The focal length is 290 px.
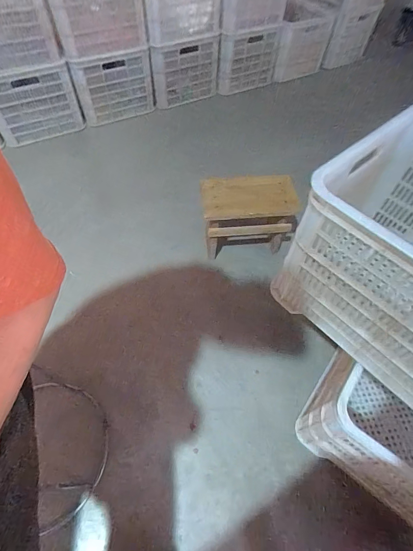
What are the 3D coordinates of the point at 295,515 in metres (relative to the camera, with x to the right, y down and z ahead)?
(0.221, 0.595, 0.732)

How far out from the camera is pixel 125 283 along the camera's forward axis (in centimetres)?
109.1

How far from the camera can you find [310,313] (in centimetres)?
64.5

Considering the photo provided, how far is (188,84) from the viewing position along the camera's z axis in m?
1.711

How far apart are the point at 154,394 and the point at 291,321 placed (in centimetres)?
50.9

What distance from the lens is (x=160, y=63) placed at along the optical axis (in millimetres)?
1521

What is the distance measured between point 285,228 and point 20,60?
1376 millimetres

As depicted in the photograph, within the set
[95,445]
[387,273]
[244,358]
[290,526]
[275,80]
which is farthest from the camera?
[275,80]

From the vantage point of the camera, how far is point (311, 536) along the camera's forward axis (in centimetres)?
70.6

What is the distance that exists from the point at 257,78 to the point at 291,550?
96.61 inches

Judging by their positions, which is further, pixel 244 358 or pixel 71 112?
pixel 71 112

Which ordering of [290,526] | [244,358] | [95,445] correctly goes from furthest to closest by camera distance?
1. [244,358]
2. [95,445]
3. [290,526]

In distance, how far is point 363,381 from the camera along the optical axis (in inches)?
35.93

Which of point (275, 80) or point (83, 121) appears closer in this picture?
point (83, 121)

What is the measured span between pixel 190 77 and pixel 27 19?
0.822 m

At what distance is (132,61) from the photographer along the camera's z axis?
150.4 cm

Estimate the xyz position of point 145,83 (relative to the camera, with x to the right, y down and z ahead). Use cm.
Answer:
(-32.9, -103.5, 159.2)

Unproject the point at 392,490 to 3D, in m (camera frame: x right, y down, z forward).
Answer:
(0.412, 0.476, 0.654)

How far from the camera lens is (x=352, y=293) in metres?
0.528

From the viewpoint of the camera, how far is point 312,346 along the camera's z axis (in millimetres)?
966

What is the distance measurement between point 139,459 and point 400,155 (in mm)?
1019

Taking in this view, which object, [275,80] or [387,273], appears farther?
[275,80]

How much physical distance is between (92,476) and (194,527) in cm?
28.5
